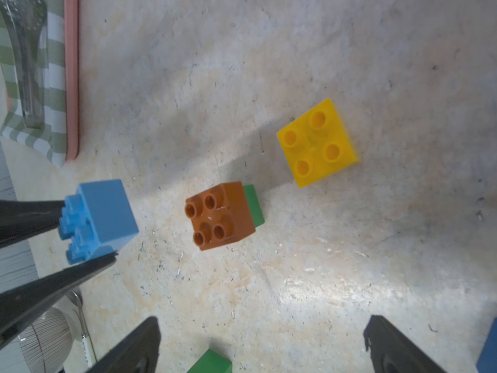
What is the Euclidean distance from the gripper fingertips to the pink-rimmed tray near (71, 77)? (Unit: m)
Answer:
0.350
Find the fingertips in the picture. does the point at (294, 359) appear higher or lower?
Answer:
lower
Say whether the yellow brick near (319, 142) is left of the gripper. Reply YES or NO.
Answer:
NO
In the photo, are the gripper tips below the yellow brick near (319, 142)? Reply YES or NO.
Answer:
YES
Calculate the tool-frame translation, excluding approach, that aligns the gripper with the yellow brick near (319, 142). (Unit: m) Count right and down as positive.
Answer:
(0.025, -0.063)
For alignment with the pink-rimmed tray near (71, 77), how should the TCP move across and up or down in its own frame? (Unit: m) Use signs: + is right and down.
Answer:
(-0.244, -0.094)
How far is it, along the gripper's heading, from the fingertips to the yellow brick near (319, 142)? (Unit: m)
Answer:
0.045
